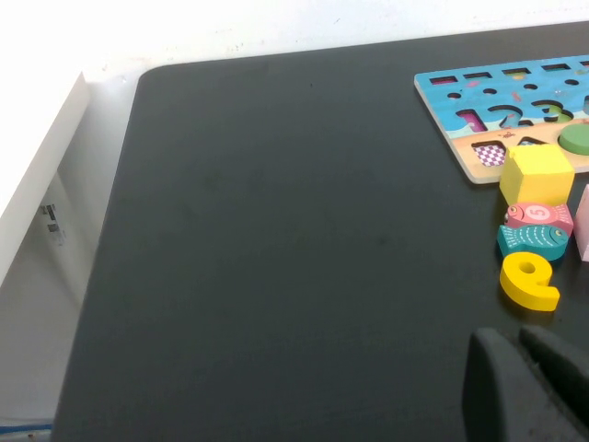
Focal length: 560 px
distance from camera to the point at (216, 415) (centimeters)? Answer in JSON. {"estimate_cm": 28.3}
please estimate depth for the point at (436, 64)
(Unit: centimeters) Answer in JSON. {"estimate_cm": 58.9}
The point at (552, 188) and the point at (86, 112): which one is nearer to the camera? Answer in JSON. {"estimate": "point at (552, 188)"}
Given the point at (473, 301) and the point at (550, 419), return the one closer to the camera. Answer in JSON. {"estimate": "point at (550, 419)"}
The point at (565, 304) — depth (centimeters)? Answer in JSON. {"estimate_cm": 32.7}
